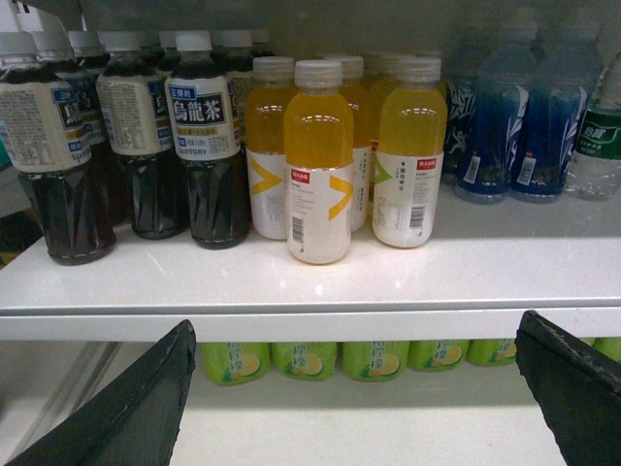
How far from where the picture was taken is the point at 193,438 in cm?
49.9

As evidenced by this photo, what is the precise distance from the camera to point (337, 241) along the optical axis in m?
0.38

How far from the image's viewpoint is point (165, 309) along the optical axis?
0.34 metres

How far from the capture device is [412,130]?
1.178ft

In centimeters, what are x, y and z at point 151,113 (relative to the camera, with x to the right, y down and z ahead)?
(-16.0, -12.3, 37.2)

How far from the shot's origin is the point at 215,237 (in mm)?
405

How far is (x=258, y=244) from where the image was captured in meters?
0.42

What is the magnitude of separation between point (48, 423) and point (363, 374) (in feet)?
1.38

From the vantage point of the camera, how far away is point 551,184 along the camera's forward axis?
49.8 cm

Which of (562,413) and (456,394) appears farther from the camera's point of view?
(456,394)

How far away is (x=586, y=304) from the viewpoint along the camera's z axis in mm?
344

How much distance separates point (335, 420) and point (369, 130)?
37.9 cm

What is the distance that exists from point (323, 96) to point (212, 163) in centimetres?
12.4

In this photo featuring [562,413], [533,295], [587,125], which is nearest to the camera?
[562,413]

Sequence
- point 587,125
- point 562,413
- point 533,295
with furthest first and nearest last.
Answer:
point 587,125
point 533,295
point 562,413

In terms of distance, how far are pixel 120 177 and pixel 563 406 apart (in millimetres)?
438

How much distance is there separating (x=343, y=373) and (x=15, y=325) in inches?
15.60

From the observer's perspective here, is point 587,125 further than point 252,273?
Yes

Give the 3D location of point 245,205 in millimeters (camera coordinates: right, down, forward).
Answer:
(-77, -38, 413)

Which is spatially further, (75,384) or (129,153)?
(75,384)

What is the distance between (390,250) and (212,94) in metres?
0.23

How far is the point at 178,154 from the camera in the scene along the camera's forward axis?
1.239 ft

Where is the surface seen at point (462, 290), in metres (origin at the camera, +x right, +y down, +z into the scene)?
(0.130, 0.045, 0.349)
